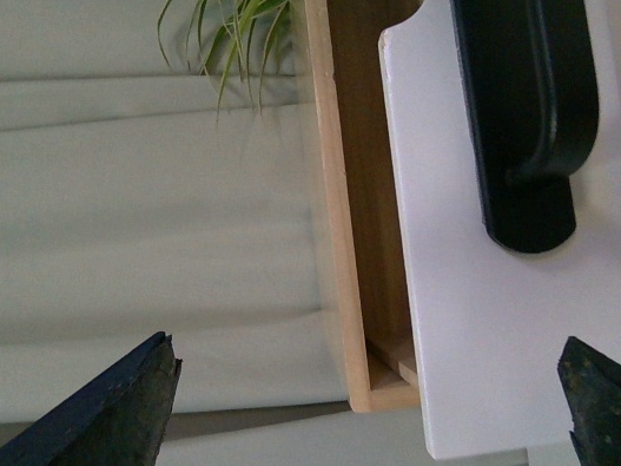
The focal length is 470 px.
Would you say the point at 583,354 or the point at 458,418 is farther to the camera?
the point at 458,418

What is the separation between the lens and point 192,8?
1.702 ft

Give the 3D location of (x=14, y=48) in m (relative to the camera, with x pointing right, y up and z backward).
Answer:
(-0.313, 0.194, -0.508)

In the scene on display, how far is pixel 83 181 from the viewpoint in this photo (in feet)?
1.654

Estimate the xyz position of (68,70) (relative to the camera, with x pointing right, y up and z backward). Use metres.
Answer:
(-0.258, 0.173, -0.512)

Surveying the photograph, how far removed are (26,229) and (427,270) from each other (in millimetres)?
492

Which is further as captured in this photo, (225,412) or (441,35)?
(225,412)

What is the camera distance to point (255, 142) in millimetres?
517

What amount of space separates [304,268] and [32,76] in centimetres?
35.4

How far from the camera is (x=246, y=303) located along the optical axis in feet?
1.662

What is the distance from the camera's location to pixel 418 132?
0.154 meters

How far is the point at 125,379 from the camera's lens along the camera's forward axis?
0.079 meters

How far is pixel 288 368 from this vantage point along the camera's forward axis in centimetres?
48.5

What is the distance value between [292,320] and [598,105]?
41.2cm

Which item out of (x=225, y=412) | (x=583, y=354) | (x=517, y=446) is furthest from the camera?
(x=225, y=412)

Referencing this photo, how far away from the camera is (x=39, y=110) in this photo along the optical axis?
500 millimetres

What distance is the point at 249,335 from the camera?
0.491m

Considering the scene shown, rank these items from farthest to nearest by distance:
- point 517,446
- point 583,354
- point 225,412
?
1. point 225,412
2. point 517,446
3. point 583,354

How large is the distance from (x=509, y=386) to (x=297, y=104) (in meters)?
0.430

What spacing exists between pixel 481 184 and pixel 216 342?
0.393 metres

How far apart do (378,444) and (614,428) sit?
43.2 cm

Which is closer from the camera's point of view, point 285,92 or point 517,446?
point 517,446

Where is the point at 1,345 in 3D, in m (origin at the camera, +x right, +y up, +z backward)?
(-0.314, -0.114, -0.474)
